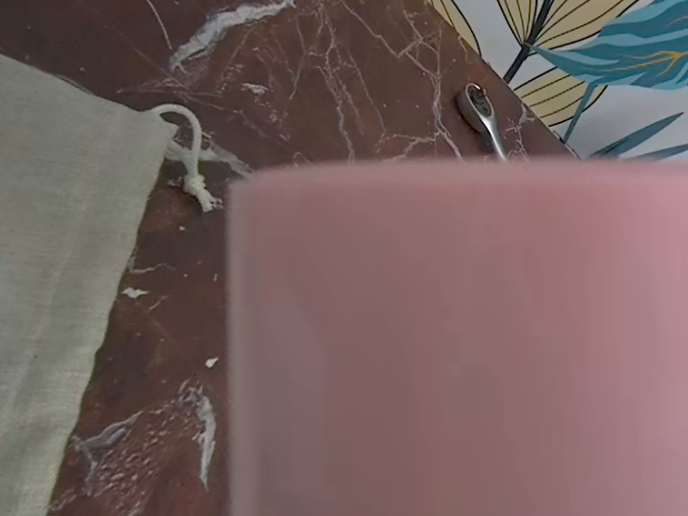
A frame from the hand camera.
point 578,27 behind point 47,166 (depth): 0.30 meters
point 61,61 distance from viewpoint: 0.33 meters
point 504,141 distance from viewpoint: 0.53 meters
point 667,49 ↔ point 61,61 distance: 0.51 meters
distance from point 578,27 to point 124,140: 0.46 meters
